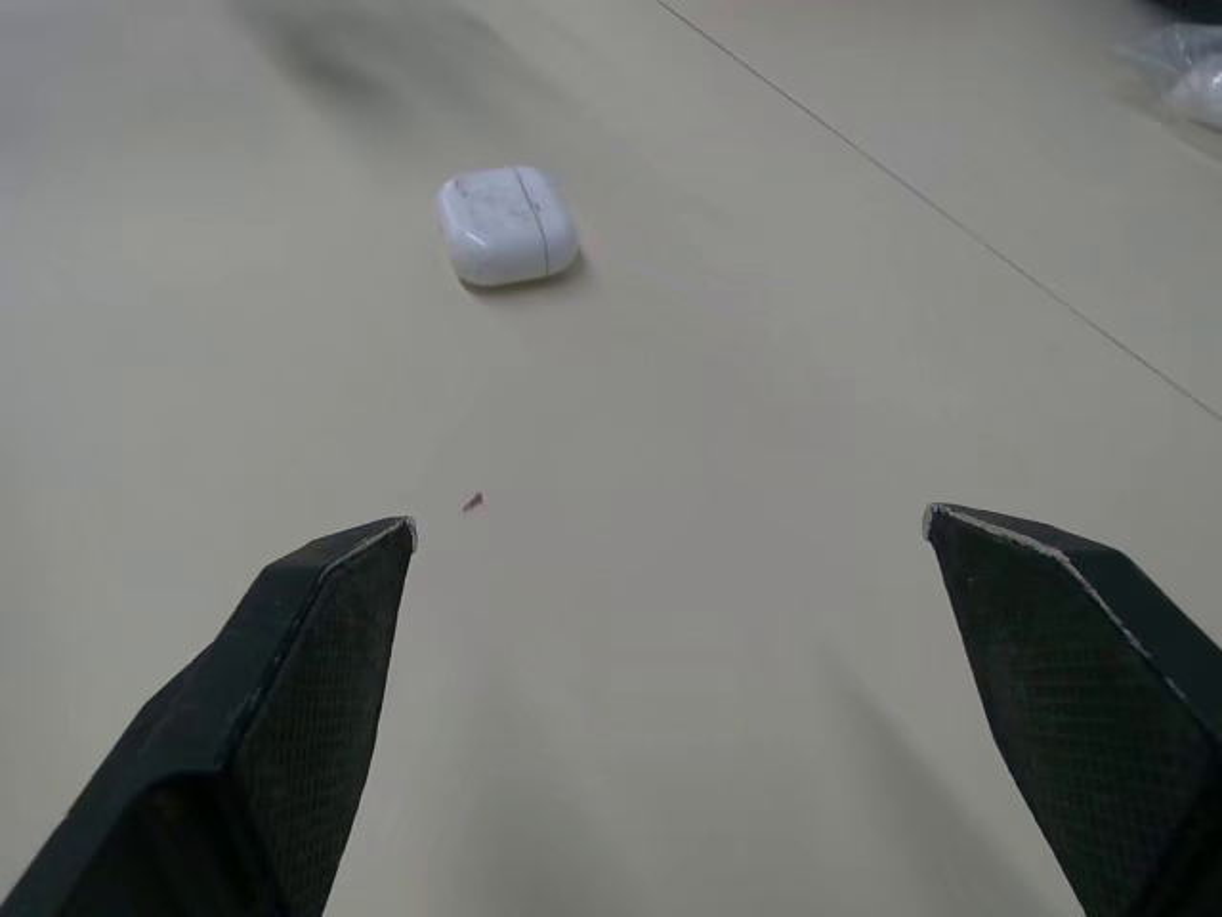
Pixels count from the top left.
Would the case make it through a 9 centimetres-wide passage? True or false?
True.
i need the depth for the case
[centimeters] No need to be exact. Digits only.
24
